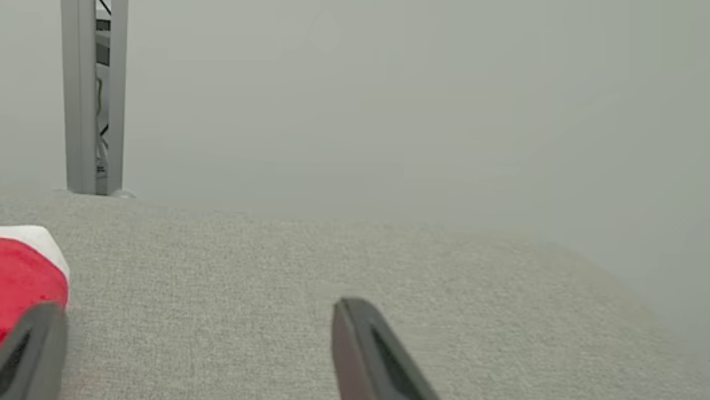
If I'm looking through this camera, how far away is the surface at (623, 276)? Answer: 92.8cm
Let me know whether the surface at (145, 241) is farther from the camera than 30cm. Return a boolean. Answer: True
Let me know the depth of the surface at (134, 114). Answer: 70.6cm
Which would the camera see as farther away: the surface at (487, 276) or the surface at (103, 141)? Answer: The surface at (103, 141)
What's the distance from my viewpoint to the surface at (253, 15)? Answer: 68.9cm
